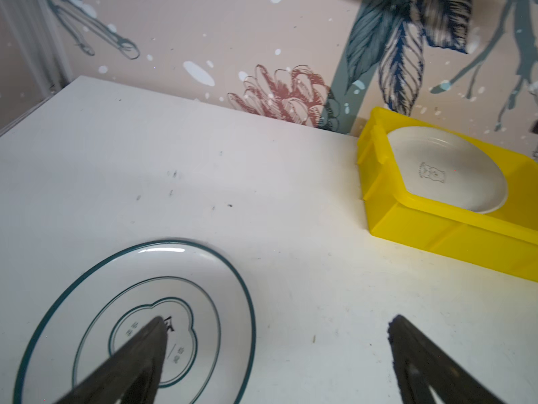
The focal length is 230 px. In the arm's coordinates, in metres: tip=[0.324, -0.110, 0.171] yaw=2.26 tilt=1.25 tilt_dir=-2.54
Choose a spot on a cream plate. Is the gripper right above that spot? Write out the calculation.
Cream plate: at (174, 279)
Where the gripper would land: (230, 386)
Gap right in the image: about -0.073 m
Gap up in the image: about 0.086 m
Image right, in the arm's axes = (cos(yaw), sin(yaw)) = (cos(2.26), sin(2.26)) = (-0.636, 0.772)
Image up, in the arm's axes = (-sin(yaw), cos(yaw)) = (-0.772, -0.636)
Move = gap right * image right + gap up * image up = -0.073 * (-0.636, 0.772) + 0.086 * (-0.772, -0.636) = (-0.020, -0.111) m
Target = tip + move = (0.324, -0.110) + (-0.020, -0.111) = (0.304, -0.221) m
Length of the move = sqrt((-0.020)^2 + (-0.111)^2) = 0.113 m
Lined up (within 0.02 m)? 0.113 >= 0.02, so no
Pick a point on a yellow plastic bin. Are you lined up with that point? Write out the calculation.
Yellow plastic bin: at (537, 240)
Where the gripper would land: (230, 386)
Gap right in the image: about 0.378 m
Gap up in the image: about 0.141 m
Image right, in the arm's axes = (cos(yaw), sin(yaw)) = (cos(2.26), sin(2.26)) = (-0.636, 0.772)
Image up, in the arm's axes = (-sin(yaw), cos(yaw)) = (-0.772, -0.636)
Move = gap right * image right + gap up * image up = 0.378 * (-0.636, 0.772) + 0.141 * (-0.772, -0.636) = (-0.349, 0.202) m
Target = tip + move = (0.324, -0.110) + (-0.349, 0.202) = (-0.025, 0.092) m
Length of the move = sqrt((-0.349)^2 + 0.202^2) = 0.403 m
Lined up (within 0.02 m)? 0.403 >= 0.02, so no
